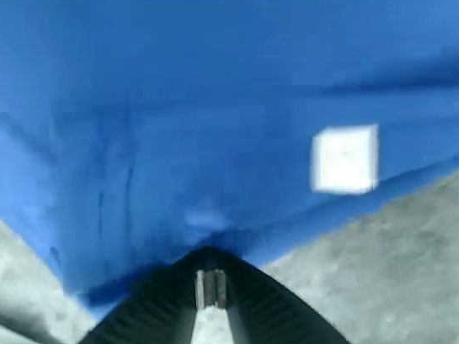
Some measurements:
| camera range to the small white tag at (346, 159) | 0.120 meters |
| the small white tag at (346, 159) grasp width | 0.022 meters |
